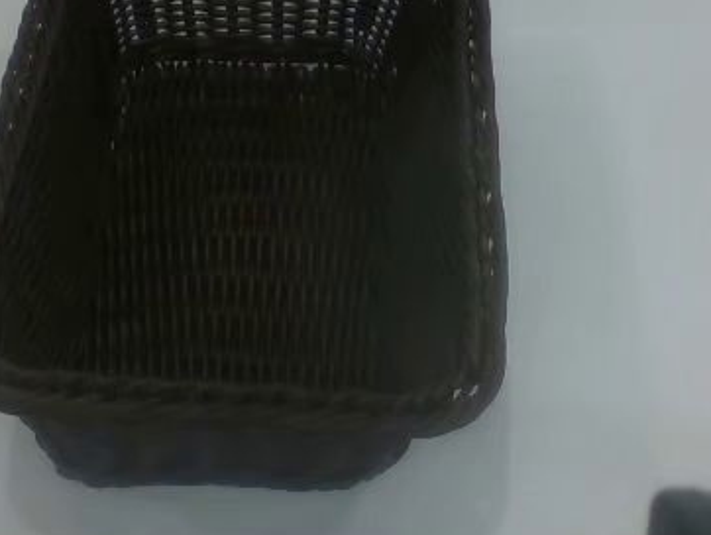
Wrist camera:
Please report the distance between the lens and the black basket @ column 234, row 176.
Approximately 570 mm.
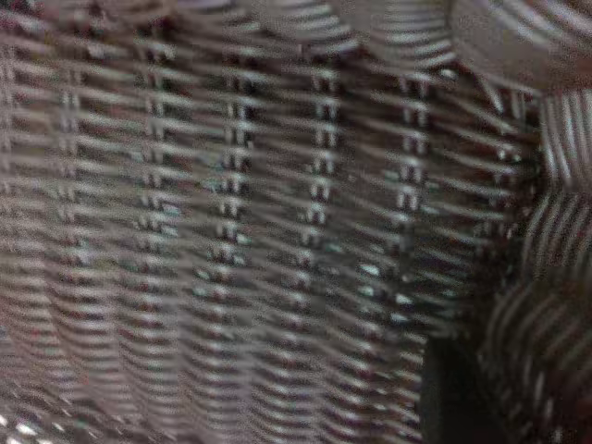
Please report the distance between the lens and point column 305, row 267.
Approximately 151 mm.
